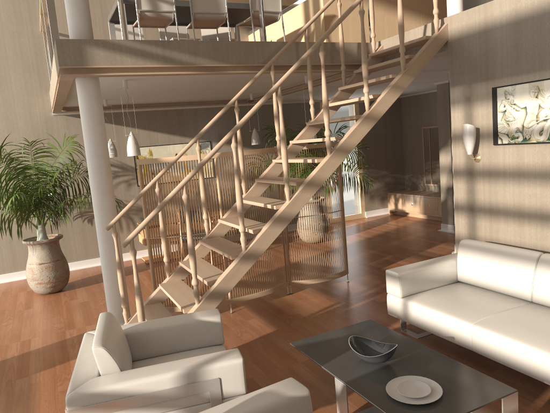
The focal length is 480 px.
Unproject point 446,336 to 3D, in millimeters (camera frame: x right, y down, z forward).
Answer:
(1226, 930, 3413)

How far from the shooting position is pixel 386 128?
9.84 meters

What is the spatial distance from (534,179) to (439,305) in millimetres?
1318

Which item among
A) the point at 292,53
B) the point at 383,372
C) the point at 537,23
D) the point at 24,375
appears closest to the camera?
the point at 383,372

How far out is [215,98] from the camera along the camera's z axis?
7.71 m

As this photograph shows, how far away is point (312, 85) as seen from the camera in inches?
193

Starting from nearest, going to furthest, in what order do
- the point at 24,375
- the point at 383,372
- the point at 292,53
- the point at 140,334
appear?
the point at 383,372 < the point at 140,334 < the point at 24,375 < the point at 292,53

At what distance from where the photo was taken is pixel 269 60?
15.8ft

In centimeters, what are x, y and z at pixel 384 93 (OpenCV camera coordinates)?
(96, -99, 418)

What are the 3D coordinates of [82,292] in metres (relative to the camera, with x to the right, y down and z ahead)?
(-2.47, 1.11, 6.12)

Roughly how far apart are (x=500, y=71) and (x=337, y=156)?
1537 mm

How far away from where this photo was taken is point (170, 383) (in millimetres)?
2437

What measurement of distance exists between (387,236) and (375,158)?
2433 mm

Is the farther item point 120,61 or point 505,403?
point 120,61

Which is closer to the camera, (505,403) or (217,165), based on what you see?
(505,403)

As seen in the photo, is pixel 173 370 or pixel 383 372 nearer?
pixel 173 370

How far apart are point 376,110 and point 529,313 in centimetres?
199

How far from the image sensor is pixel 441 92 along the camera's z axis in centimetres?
752

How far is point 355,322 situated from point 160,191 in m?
2.15

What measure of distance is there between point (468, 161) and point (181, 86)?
349 cm

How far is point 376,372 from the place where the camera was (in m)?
2.82

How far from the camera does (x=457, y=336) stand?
331cm

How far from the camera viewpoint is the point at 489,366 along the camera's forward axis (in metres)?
3.37
